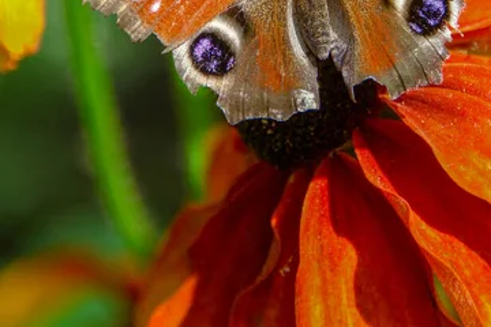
depth at the surface at [322, 175]:
30.7cm
measured depth of the surface at [389, 139]:
30.7cm
the flower center at [311, 124] camera range:
31.2cm
